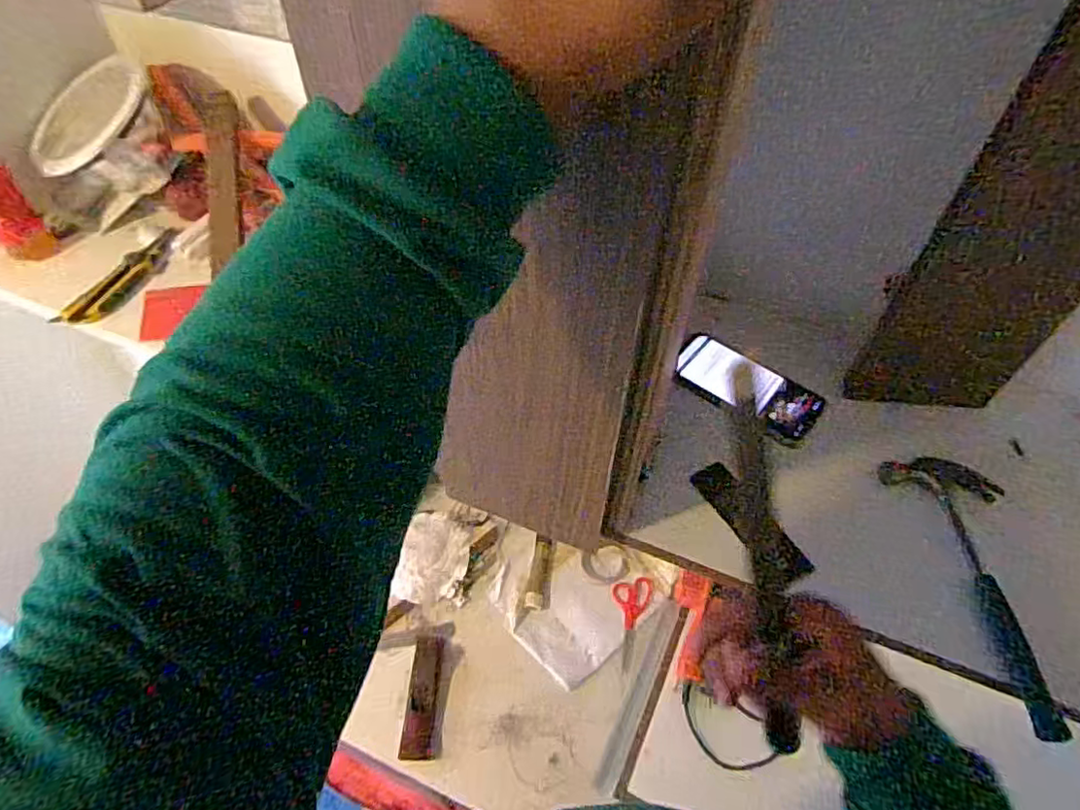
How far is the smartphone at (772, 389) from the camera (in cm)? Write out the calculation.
Opposite edges: (679, 352), (814, 427)
Real size across the line of sight ≈ 16.9 cm
Apparent size = √((814 − 679)² + (427 − 352)²) = 154 px
Focal length ≈ 610 px
Distance = focal length × real size ÷ apparent size = 610 × 16.9 ÷ 154 = 66.9 cm
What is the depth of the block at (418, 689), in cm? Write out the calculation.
Opposite edges: (430, 633), (414, 761)
Real size across the line of sight ≈ 21.9 cm
Apparent size = √((430 − 414)² + (761 − 633)²) = 129 px
Distance = focal length × real size ÷ apparent size = 610 × 21.9 ÷ 129 = 103.6 cm
